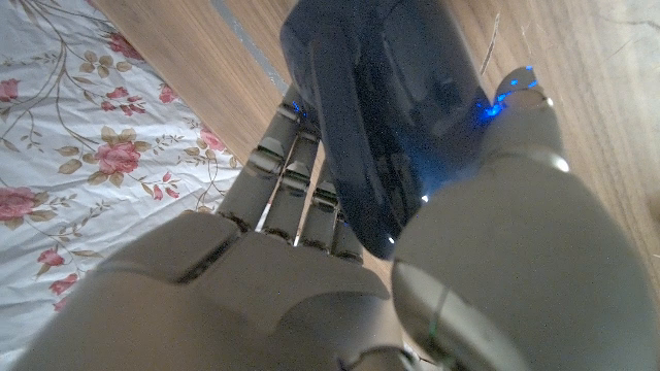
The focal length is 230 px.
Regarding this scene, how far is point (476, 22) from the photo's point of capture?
0.539ft

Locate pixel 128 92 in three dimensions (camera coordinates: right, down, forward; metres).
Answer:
(-0.361, -0.165, 0.406)

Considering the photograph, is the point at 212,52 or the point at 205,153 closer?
the point at 212,52

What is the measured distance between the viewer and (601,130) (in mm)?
165

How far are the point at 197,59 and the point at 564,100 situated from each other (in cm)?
43.0

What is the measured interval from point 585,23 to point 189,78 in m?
0.472

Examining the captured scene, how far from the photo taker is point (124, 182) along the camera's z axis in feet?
1.246

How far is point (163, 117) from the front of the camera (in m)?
0.427

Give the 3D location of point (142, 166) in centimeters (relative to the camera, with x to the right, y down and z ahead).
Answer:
(-33.0, -4.4, 39.9)

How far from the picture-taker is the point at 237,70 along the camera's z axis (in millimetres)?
319

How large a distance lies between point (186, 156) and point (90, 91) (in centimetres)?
15.8

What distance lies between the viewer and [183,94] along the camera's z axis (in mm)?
427

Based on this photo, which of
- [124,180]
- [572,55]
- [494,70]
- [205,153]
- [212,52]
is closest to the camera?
[572,55]

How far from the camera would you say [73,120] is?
35.7 cm

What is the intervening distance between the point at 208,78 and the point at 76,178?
9.49 inches

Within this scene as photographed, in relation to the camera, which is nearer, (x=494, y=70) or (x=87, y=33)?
(x=494, y=70)

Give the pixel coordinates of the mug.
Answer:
(387, 113)

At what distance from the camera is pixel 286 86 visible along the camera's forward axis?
291 millimetres
